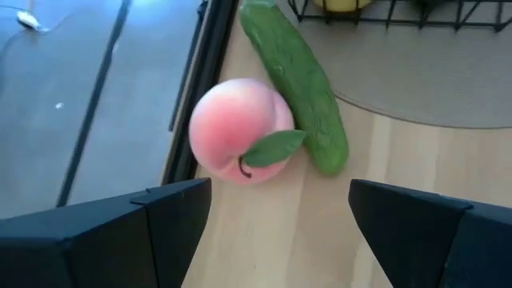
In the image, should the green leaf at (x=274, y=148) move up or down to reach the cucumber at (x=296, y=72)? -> up
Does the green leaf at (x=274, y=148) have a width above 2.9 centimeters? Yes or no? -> no
